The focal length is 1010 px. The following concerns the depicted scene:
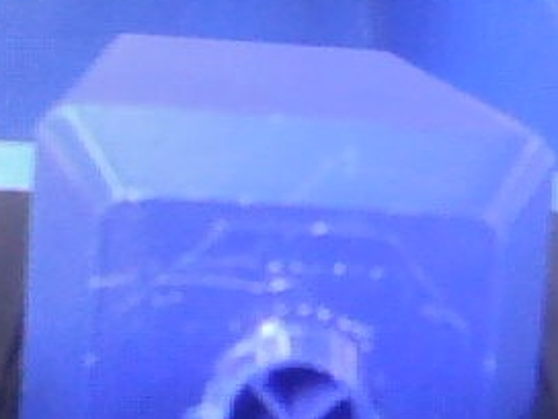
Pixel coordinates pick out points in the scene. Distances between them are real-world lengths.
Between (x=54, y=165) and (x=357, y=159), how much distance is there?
0.076 ft

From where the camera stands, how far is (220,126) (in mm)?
79

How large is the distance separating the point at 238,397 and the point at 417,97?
0.04 meters

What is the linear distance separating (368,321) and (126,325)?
0.057ft

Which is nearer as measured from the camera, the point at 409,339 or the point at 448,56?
the point at 409,339

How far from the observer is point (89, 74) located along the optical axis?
94mm

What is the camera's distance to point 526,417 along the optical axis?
8.5cm

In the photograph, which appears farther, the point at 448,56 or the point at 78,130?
the point at 448,56

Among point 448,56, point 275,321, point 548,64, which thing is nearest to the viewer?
point 275,321

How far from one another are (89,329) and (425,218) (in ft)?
0.08

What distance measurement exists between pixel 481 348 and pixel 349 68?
0.133ft

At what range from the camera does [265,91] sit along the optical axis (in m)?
0.09

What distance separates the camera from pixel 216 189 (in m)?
0.07

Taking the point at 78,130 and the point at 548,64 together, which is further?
the point at 548,64

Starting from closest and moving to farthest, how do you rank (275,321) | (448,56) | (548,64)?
1. (275,321)
2. (548,64)
3. (448,56)

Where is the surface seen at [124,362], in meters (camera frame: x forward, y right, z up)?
(0.075, -0.011, -0.011)

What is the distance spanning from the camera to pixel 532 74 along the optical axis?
254mm

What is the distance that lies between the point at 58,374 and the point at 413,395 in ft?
0.09

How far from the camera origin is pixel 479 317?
0.08 m

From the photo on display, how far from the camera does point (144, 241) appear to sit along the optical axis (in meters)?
0.07

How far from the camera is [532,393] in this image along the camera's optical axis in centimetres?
8.5

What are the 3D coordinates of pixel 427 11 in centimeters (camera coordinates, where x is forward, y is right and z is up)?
(35.9, 5.3, 7.0)

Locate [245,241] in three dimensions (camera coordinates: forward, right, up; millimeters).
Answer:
(73, -2, -2)
